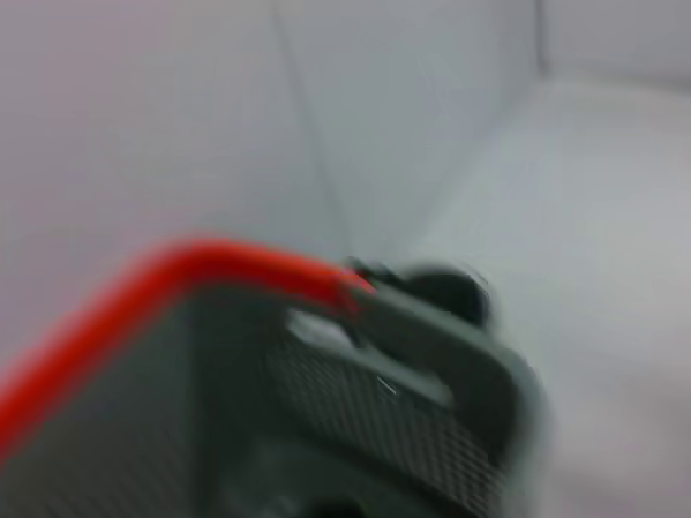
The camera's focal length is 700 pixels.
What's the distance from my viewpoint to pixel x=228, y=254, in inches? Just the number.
17

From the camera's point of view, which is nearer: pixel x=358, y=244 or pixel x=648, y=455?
pixel x=648, y=455

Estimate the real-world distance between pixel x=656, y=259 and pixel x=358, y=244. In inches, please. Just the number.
10

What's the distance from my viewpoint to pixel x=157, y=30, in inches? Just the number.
16

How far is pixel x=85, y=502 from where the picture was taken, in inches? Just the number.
16

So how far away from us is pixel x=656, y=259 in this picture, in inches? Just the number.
25

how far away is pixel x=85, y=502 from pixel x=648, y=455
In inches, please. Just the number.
15

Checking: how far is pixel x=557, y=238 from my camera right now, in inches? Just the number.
26

